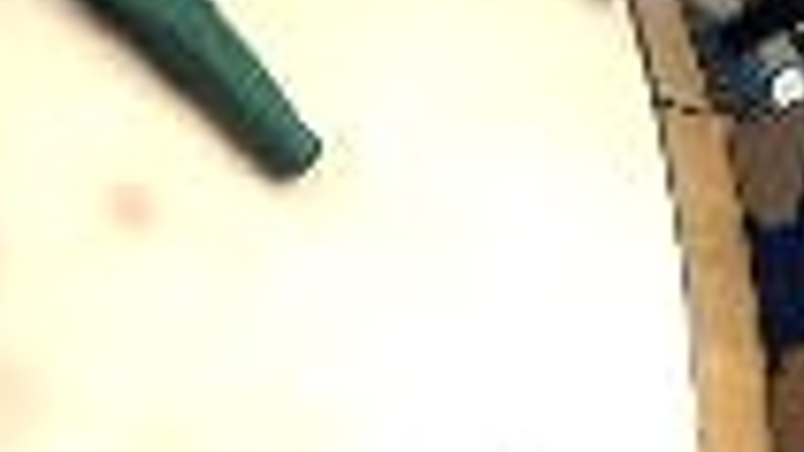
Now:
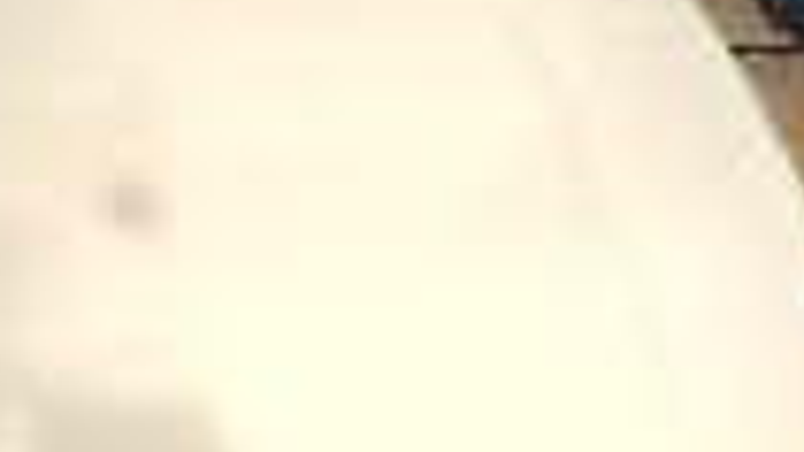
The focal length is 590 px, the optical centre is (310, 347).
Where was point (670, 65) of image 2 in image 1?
[598, 76]
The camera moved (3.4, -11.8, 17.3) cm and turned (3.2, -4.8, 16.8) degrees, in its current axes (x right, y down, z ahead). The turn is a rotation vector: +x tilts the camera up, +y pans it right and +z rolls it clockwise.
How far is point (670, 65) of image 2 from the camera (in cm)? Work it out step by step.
Match in image 1: (598, 76)
Lens distortion: too large to triangulate
Estimated depth ≈ 19.1 cm
